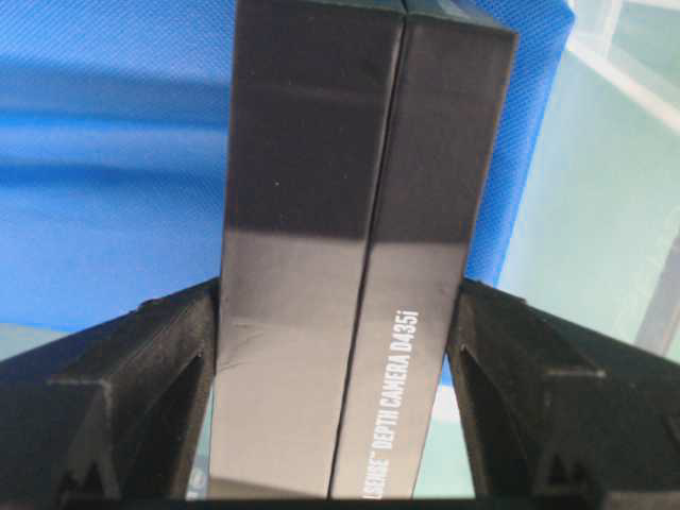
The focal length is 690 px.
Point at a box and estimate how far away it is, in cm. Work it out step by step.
Location: (351, 255)
Edge pixels: (223, 242), (465, 256)
Size in the image = √((465 - 223)² + (256 - 242)²) = 242 px
Real size ≈ 4.7 cm
Distance from the camera = focal length × real size / size in the image = 690 × 4.7 / 242 = 13.4 cm
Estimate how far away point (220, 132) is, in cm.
23.4
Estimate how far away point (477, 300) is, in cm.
13.3
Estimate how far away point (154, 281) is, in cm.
25.5
